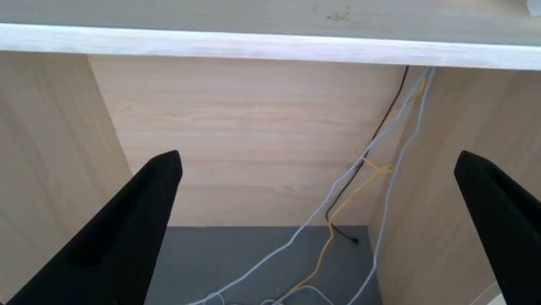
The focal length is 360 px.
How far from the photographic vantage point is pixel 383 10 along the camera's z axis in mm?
280

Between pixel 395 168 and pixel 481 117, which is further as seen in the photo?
pixel 395 168

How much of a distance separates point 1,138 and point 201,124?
467mm

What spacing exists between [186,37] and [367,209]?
1.097 metres

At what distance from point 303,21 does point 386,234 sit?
96.2 centimetres

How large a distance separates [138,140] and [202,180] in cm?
22.3

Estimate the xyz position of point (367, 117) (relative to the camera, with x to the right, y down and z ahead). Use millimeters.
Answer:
(261, -91, 967)

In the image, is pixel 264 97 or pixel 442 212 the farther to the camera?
pixel 264 97

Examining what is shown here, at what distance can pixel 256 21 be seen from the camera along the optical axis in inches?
9.93

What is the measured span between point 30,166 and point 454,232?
2.626 ft

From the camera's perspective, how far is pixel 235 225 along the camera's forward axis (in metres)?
1.303

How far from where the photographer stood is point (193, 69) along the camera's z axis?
2.863ft

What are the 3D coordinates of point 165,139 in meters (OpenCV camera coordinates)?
(-0.282, -0.032, 1.021)

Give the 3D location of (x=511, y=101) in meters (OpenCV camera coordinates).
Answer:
(0.392, -0.083, 0.570)

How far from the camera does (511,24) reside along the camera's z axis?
0.870 ft

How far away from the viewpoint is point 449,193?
0.739 m

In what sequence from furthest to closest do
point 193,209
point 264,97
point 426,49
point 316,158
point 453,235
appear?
point 193,209 → point 316,158 → point 264,97 → point 453,235 → point 426,49

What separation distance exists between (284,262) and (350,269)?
8.73 inches

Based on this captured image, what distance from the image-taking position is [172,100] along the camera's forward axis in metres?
0.933

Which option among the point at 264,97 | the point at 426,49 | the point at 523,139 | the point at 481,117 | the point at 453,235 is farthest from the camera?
the point at 264,97

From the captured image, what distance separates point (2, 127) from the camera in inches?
23.03

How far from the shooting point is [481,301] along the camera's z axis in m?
0.609
